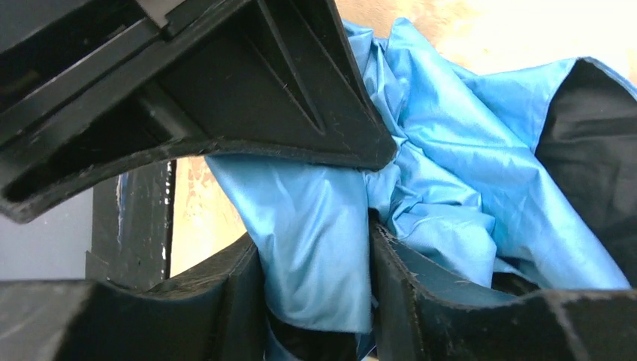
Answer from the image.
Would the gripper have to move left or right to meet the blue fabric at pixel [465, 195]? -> right
